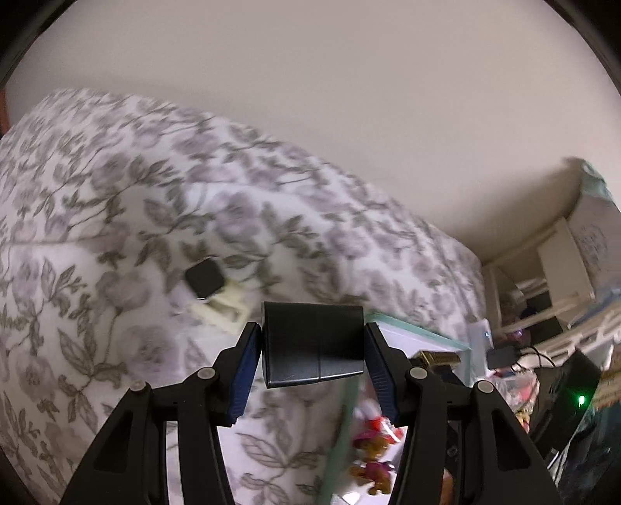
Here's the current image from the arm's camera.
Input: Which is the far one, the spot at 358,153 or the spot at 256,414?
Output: the spot at 358,153
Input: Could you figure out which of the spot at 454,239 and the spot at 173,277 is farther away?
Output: the spot at 454,239
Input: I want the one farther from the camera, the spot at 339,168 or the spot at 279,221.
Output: the spot at 339,168
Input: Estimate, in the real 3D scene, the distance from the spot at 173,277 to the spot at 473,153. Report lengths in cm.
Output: 50.4 cm
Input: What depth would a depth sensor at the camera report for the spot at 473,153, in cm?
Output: 32.5 cm
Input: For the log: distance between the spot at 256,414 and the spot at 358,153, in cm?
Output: 41.1 cm
